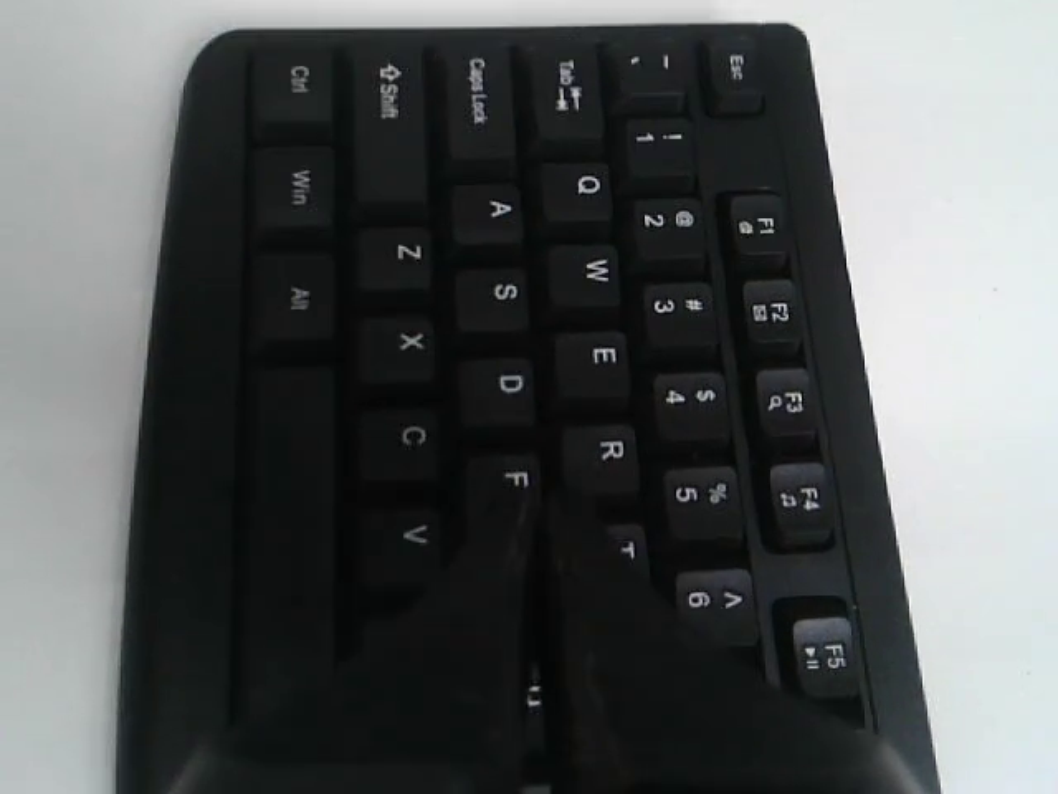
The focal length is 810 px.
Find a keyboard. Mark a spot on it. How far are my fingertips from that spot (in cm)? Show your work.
Where the fingertips would meet: pixel (538, 592), depth ≈ 12.0 cm
Keyboard: pixel (471, 263), depth ≈ 16.6 cm
Ahead = object depth − fingertip depth = 16.6 − 12.0 = 4.6 cm
Right of the fingertips ≈ -1.3 cm
Down from the fingertips ≈ -5.4 cm
Total distance = √(ahead² + right² + down²) = √(4.6² + (-1.3)² + (-5.4)²) = 7.2 cm
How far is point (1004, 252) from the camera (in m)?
0.20
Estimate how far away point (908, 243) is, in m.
0.20
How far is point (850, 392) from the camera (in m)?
0.17
